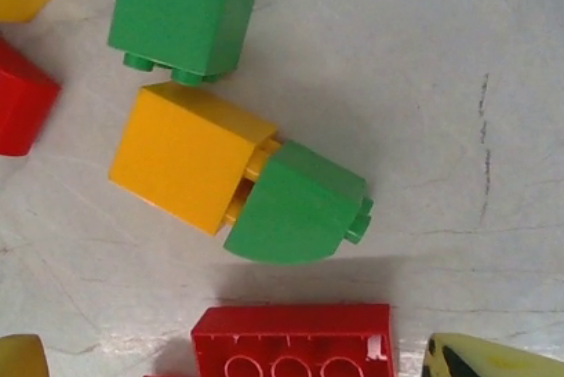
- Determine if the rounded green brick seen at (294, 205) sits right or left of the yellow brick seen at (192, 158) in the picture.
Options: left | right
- right
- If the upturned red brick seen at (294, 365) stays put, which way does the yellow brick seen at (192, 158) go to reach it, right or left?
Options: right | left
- right
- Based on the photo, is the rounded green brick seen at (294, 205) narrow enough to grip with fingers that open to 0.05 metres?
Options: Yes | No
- Yes
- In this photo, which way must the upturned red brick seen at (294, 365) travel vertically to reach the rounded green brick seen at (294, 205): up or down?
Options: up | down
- up
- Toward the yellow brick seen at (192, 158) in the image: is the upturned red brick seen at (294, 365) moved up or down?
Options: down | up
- up
